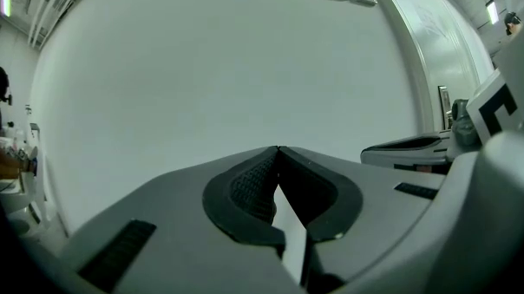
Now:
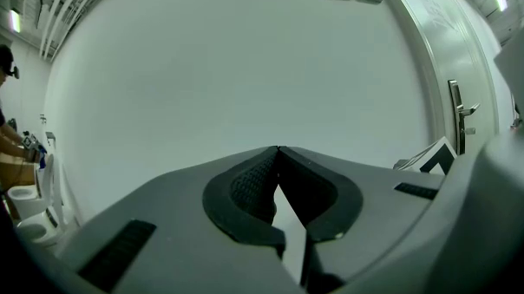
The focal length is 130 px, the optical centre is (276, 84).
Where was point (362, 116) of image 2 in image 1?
[352, 118]
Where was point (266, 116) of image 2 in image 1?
[252, 115]
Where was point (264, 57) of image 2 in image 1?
[252, 53]
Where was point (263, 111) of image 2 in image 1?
[249, 109]
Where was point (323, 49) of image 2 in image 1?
[314, 47]
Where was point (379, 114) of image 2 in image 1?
[369, 117]
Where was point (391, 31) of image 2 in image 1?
[384, 34]
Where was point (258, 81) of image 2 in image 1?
[246, 77]
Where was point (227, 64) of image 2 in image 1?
[214, 59]
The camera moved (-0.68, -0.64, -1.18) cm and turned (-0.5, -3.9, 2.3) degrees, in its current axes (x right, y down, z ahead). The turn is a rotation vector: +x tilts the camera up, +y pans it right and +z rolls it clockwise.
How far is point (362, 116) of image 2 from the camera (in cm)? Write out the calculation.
Match in image 1: (352, 118)
Lens distortion: too large to triangulate
Depth ≈ 24.7 cm
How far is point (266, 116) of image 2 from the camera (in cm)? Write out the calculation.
Match in image 1: (252, 115)
Lens distortion: small
With the camera's turn undone = (252, 115) rotated by (0.5, 3.9, -2.3) degrees = (262, 114)
Parallax in x = 262 − 266 = -4 px, too small to triangulate
Depth ≈ 25.0 cm
